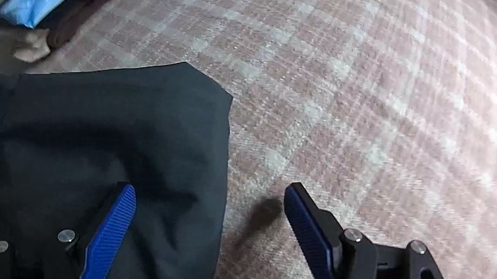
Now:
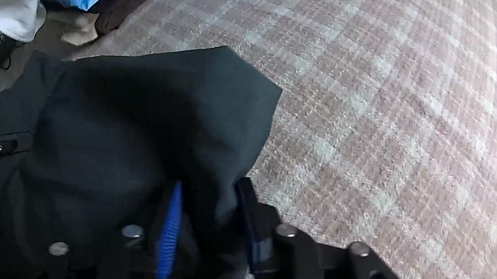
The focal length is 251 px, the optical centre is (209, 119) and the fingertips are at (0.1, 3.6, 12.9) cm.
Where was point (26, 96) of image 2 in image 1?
out of view
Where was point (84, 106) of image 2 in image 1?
[37, 124]
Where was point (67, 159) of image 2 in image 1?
[27, 177]
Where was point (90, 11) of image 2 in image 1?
[39, 27]
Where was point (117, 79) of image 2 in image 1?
[66, 97]
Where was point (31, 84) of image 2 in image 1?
out of view
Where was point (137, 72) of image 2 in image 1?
[84, 89]
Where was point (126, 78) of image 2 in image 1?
[75, 96]
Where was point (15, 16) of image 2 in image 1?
out of view
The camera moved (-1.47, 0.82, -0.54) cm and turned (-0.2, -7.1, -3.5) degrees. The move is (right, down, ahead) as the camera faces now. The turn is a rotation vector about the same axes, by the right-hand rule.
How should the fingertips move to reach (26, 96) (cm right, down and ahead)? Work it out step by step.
Same point in image 1: out of view, so can't triangulate
Depth ≈ 16.6 cm
Right of the camera ≈ -15.0 cm
Down from the camera ≈ -1.9 cm
From the fingertips = (right, down, depth) - fingertips = (-15.0, -1.9, 16.6) - (0.1, 3.6, 12.9) = (-15.1, -5.5, 3.7) cm
Would the fingertips close on that exact spot? no
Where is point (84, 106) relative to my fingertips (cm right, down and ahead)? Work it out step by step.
Same point in image 1: (37, 124)
Lens distortion: too large to triangulate
Depth ≈ 15.4 cm
Right of the camera ≈ -8.4 cm
Down from the camera ≈ -0.9 cm
From the fingertips = (right, down, depth) - fingertips = (-8.4, -0.9, 15.4) - (0.1, 3.6, 12.9) = (-8.5, -4.5, 2.5) cm
Would the fingertips close on that exact spot? no
